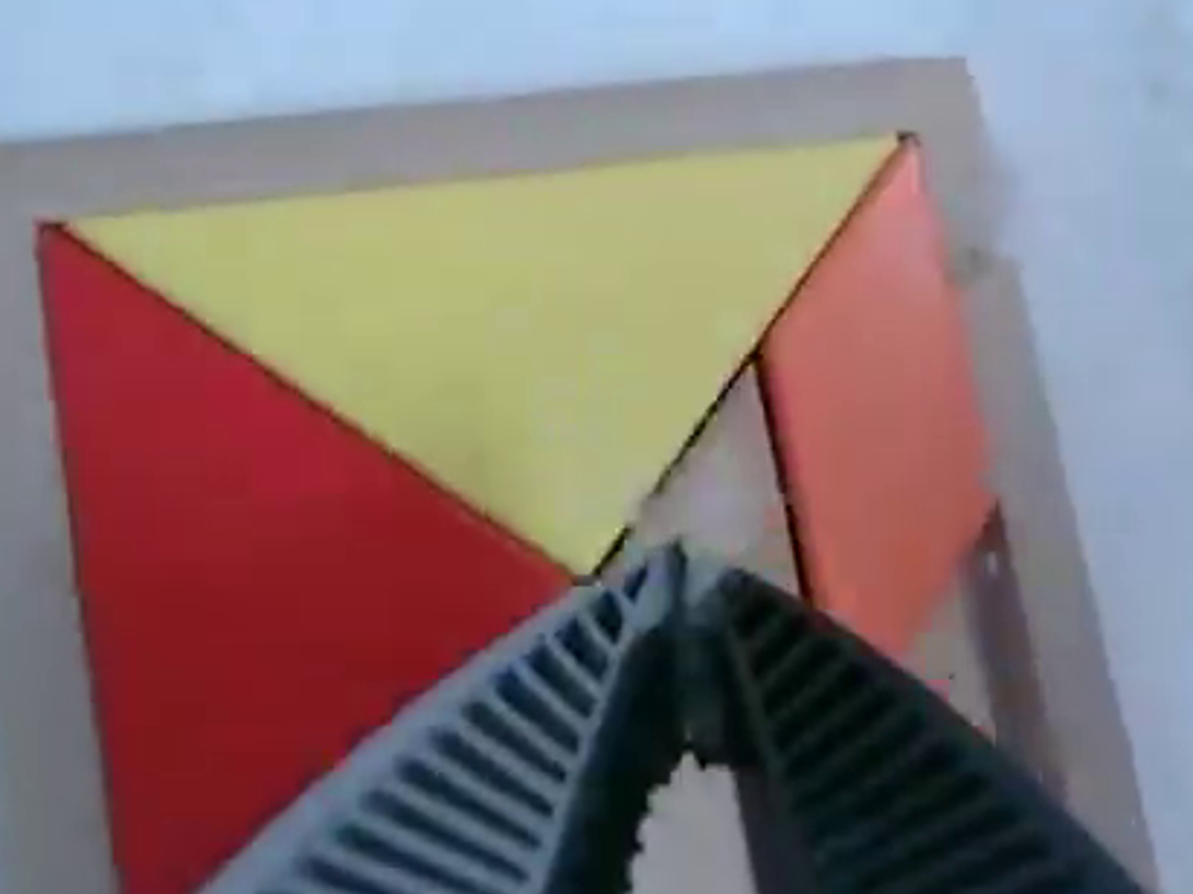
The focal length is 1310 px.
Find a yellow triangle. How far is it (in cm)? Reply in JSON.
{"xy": [489, 312], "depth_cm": 14.5}
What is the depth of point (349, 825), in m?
0.09
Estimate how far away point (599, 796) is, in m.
0.10
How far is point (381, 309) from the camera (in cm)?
14.3
